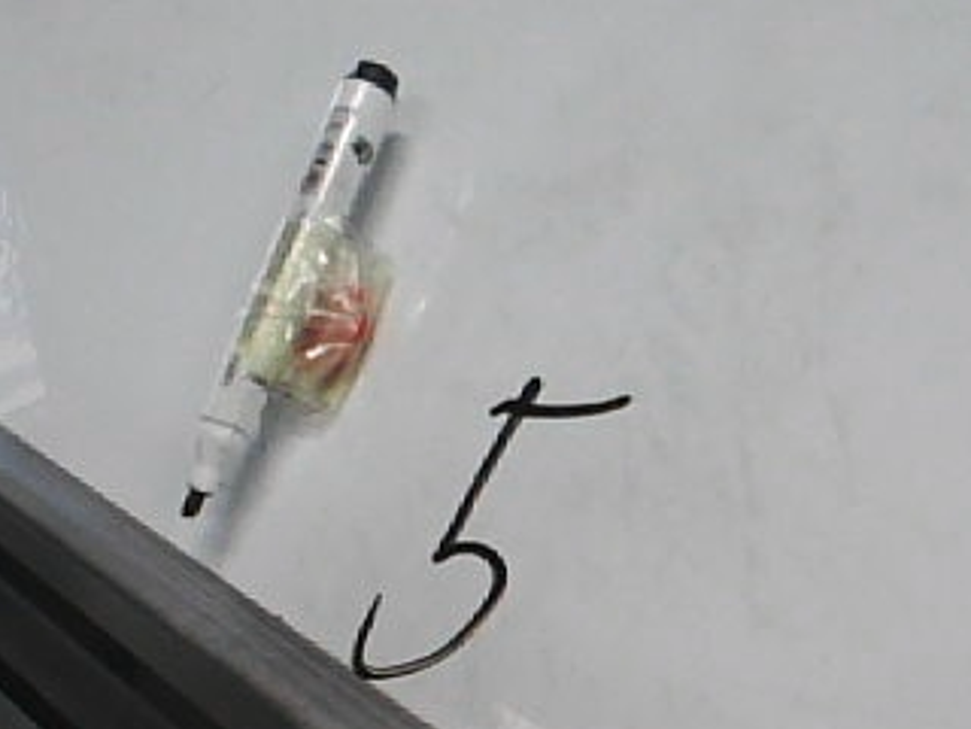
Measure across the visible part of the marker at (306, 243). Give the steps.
Real size ≈ 12.9 cm
Edges: (192, 515), (382, 64)
Size in pixels = √((382 - 192)² + (515 - 64)²) = 489 px
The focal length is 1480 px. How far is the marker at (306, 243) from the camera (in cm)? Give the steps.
Distance = focal length × real size / size in pixels = 1480 × 12.9 / 489 = 39.0 cm
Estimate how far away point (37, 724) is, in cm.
62.6
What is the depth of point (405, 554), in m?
0.36
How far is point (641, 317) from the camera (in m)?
0.34
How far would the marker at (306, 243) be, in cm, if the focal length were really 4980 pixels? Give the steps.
Distance = focal length × real size / size in pixels = 4980 × 12.9 / 489 = 131.4 cm
